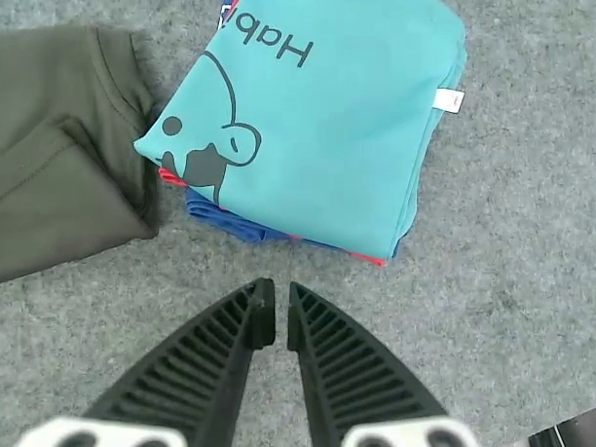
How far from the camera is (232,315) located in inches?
4.75

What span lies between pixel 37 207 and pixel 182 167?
10.2 cm

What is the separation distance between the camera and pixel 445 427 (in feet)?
0.254

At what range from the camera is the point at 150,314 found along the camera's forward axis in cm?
27.0

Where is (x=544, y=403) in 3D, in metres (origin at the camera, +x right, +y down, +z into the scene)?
(0.182, 0.133, 0.330)

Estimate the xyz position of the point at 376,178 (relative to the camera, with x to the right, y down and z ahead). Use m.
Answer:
(0.041, -0.023, 0.229)

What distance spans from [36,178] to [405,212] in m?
0.213

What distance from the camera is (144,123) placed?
27.5cm

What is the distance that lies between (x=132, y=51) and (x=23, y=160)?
0.305 ft

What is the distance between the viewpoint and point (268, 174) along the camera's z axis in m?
0.228

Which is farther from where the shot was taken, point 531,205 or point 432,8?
point 531,205

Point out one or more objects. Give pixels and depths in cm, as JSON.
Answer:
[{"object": "blue shirt", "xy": [224, 220], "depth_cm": 27.1}, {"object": "folded teal shirt", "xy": [316, 115], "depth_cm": 23.7}]

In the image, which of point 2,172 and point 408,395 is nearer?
point 408,395

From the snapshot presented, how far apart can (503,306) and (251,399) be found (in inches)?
7.63

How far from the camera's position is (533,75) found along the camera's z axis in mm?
352

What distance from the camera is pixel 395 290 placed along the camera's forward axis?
12.15 inches

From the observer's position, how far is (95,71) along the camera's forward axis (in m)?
0.270

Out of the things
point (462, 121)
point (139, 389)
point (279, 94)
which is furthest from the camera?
point (462, 121)
